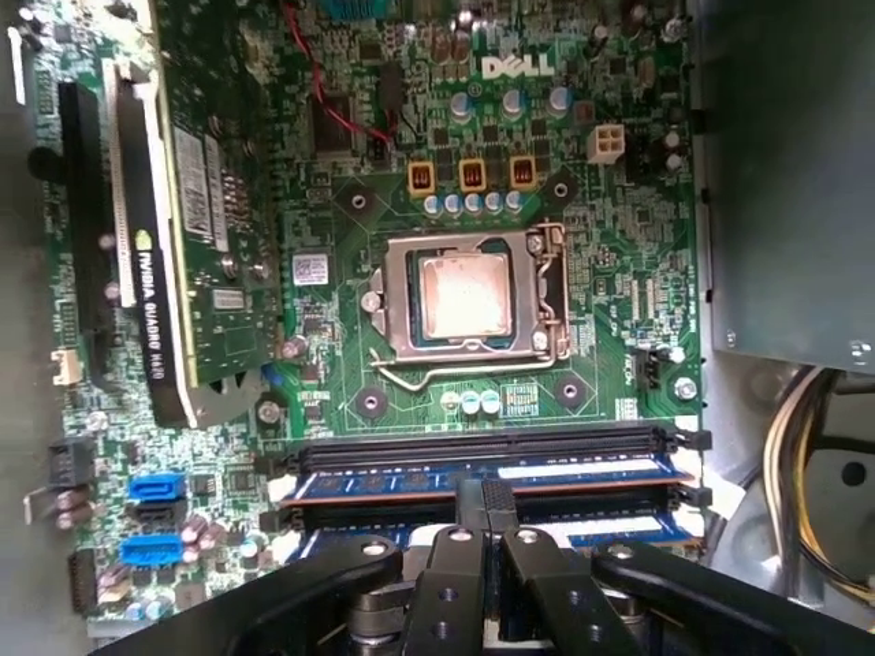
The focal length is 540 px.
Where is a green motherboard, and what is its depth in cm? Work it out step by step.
Position in the image: (432, 201)
Endpoints: (52, 286), (695, 252)
Apparent size = √((695 - 52)² + (286 - 252)²) = 644 px
Real size ≈ 24.4 cm
Depth = focal length × real size / apparent size = 540 × 24.4 / 644 = 20.5 cm
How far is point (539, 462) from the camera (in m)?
0.195
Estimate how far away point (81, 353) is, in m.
0.204
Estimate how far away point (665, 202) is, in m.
0.200
